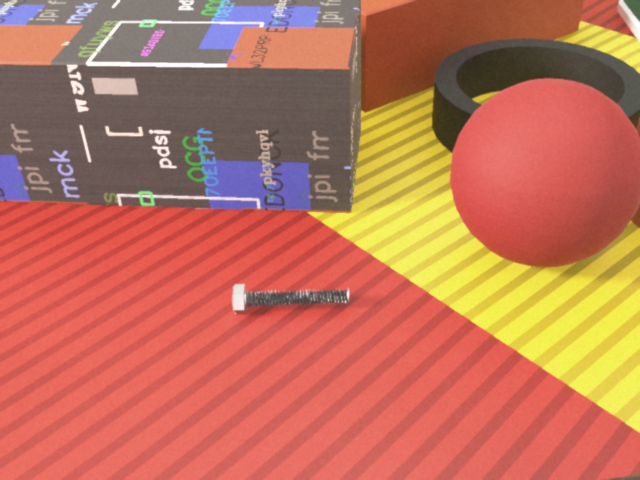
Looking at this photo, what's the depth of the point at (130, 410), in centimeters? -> about 23 centimetres
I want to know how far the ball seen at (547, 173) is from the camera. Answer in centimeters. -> about 24 centimetres
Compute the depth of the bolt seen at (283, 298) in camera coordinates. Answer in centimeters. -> about 27 centimetres
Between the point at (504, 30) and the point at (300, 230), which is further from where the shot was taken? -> the point at (504, 30)
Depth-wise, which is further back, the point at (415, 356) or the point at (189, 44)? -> the point at (189, 44)
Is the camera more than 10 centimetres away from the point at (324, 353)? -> yes
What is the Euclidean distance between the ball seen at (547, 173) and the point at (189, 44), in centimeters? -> about 14 centimetres
